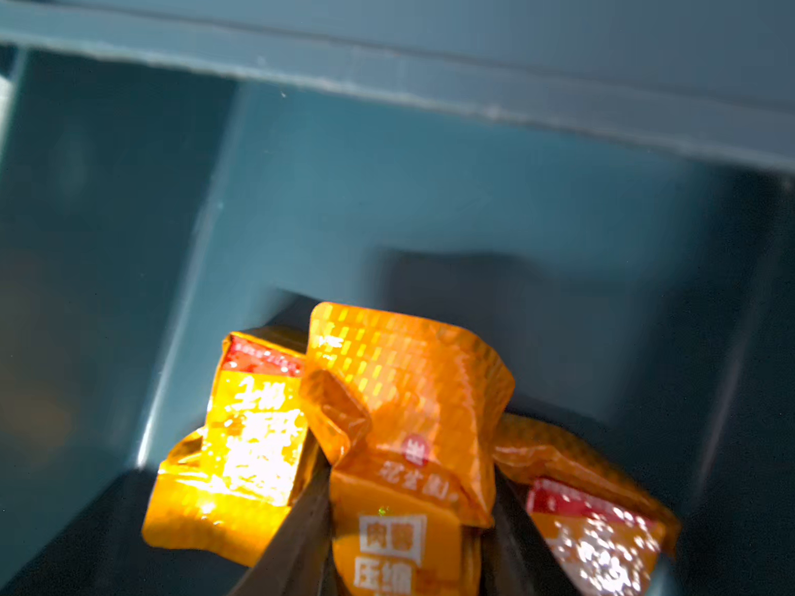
(1) Which direction, left or right, aligns the end effector with the pulled-out dark teal-blue drawer at (x=75, y=267)?
Solution: left
(2) How far forward is the pulled-out dark teal-blue drawer at (x=75, y=267), measured from the fingertips along where the gripper points? No need to be exact.
Solution: approximately 26 mm
(3) To reach the crinkly orange foil cookie packet at (x=398, y=406), how far do I go left or right, up or down, forward or back? No need to be exact.
Solution: left: 2 mm; up: 32 mm; back: 2 mm
